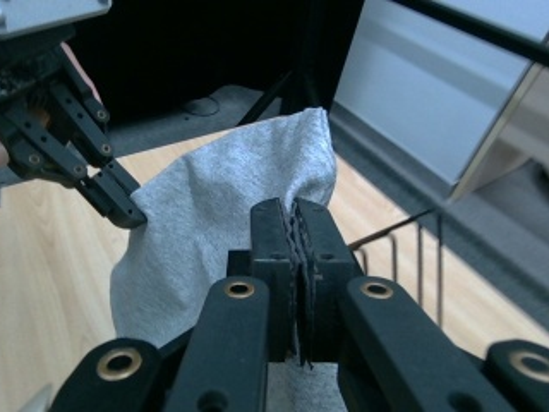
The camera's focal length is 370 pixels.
farthest of point (450, 224) and point (530, 50) = point (450, 224)
3D dist point (390, 31) to point (390, 98) (cm) = 26
Euclidean point (530, 50)–point (247, 381) (cm) = 111
distance camera to point (247, 381) (cm) = 5
